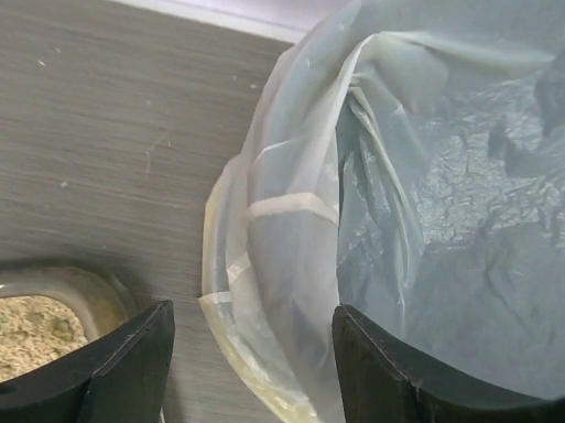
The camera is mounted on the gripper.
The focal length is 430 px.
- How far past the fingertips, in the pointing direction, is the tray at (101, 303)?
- About 9.6 centimetres, forward only.
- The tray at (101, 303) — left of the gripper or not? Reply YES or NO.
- YES
